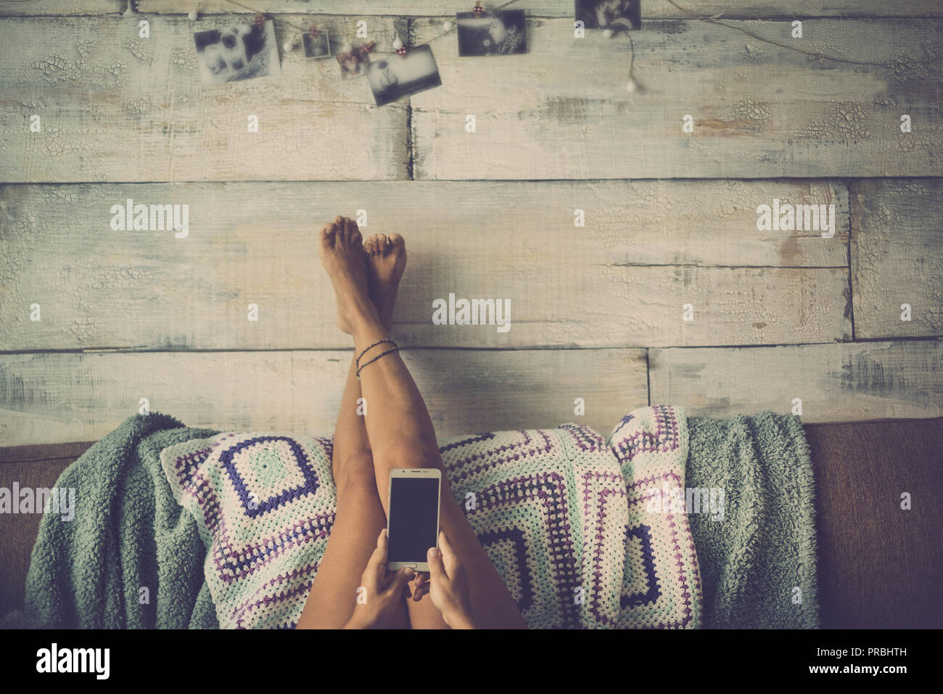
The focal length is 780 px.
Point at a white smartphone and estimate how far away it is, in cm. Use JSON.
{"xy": [412, 517], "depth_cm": 116.3}
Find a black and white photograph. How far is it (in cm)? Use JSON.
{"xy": [236, 53], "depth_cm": 146.2}
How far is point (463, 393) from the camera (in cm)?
145.0
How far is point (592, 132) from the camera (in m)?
1.47
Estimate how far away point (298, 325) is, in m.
1.44
